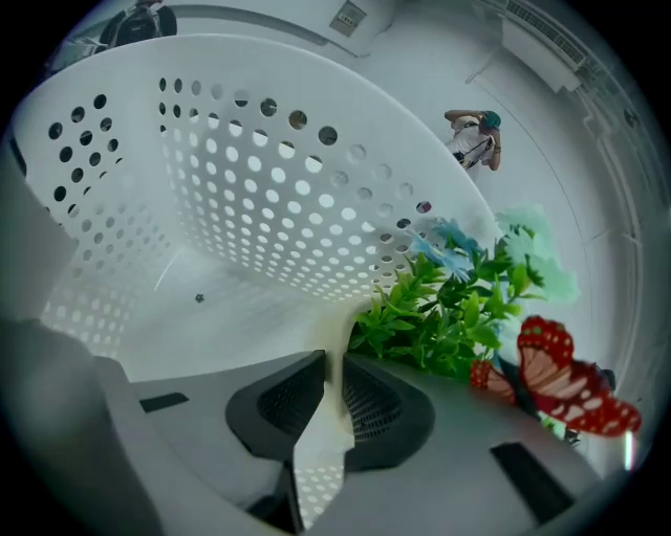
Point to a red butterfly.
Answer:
(562, 372)

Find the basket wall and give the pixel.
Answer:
[262,188]

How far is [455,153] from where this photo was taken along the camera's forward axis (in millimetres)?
1190

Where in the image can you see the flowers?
[450, 305]
